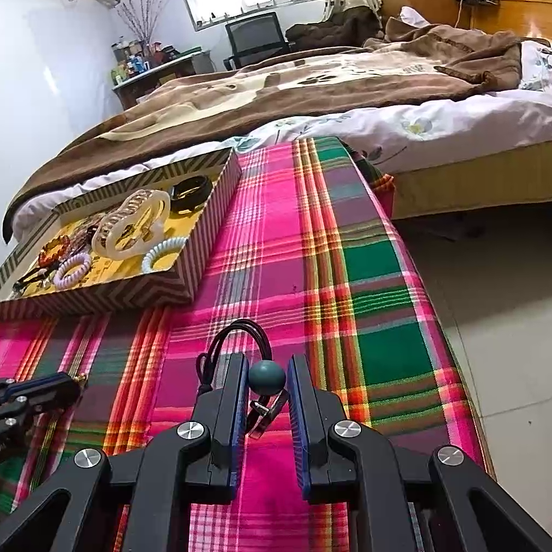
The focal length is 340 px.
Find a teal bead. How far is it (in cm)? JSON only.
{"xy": [265, 376], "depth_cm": 11.2}
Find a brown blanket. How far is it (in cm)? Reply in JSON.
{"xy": [417, 65], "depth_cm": 96.6}
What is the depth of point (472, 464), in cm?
5.9
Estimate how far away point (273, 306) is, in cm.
22.4
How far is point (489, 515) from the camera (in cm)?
4.6
